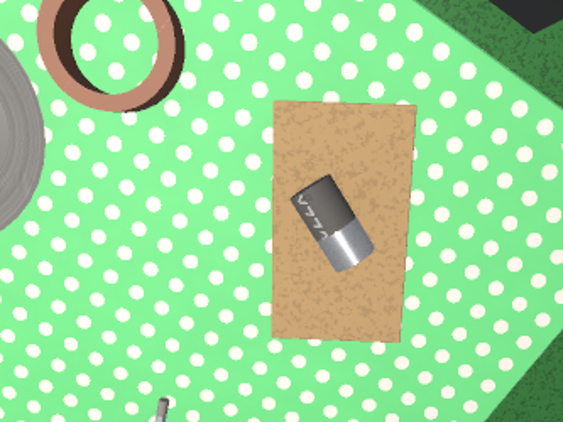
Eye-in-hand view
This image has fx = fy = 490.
camera depth of the battery at (332, 223): 32.9 cm
range to the box at (374, 193): 35.5 cm
distance from camera to the surface at (117, 400): 45.6 cm
the surface at (222, 63) camera range: 39.6 cm
